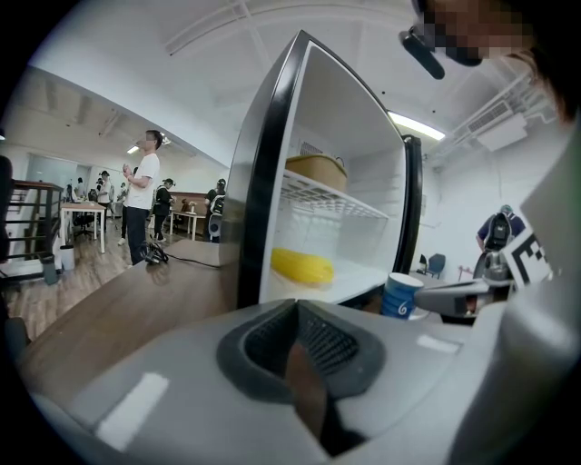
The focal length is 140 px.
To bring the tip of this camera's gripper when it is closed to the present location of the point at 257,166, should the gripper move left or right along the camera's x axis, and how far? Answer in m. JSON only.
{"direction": "left", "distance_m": 0.040}

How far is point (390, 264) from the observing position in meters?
0.335

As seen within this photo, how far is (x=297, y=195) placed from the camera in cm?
28.0

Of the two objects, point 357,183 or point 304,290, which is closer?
point 304,290

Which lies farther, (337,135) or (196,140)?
(196,140)

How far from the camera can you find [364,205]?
270mm

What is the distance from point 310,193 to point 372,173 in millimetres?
307

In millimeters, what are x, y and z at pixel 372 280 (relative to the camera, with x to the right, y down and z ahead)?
(192, 115, 296)

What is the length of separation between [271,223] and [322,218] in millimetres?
350

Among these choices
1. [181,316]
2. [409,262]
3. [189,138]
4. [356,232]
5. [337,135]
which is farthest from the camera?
[189,138]

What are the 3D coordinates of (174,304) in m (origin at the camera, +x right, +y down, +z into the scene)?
(-0.214, 0.130, 0.184)

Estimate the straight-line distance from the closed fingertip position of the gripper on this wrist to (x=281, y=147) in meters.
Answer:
0.138

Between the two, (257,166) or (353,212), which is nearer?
(257,166)

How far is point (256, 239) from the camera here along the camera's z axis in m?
0.122

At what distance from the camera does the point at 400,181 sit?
0.324 meters

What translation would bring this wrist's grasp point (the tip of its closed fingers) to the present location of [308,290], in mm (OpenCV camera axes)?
(17, 43, 109)

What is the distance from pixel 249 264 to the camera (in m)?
0.121

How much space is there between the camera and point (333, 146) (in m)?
0.417

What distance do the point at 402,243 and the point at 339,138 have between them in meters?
0.372

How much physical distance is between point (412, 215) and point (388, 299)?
25.4cm

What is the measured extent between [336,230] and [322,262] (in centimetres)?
27.8

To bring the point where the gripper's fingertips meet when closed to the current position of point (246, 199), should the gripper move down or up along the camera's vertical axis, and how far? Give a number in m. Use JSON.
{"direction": "up", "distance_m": 0.083}

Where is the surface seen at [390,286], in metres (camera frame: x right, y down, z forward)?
(0.188, 0.104, 0.222)

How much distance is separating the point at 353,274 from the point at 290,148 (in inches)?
15.05

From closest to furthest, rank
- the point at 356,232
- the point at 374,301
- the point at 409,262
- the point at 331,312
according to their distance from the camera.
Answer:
the point at 331,312, the point at 374,301, the point at 409,262, the point at 356,232

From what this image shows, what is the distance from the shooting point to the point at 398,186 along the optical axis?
33.1 centimetres

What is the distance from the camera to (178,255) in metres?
0.385
